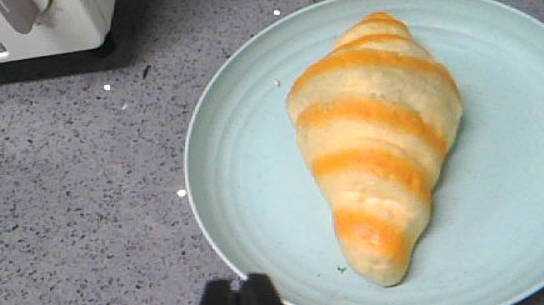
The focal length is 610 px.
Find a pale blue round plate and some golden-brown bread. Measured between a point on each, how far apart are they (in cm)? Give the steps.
Pale blue round plate: pixel (528, 185), depth ~ 28.8 cm
Golden-brown bread: pixel (374, 110), depth ~ 28.0 cm
Offset in the image plane ~ 8.1 cm
Depth offset = 28.8 - 28.0 = 0.8 cm
Total distance = sqrt(offset in the image plane**2 + depth offset**2) = sqrt(8.1**2 + 0.8**2) = 8.1 cm
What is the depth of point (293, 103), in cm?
31.4
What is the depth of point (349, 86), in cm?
28.8
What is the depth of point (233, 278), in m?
0.30
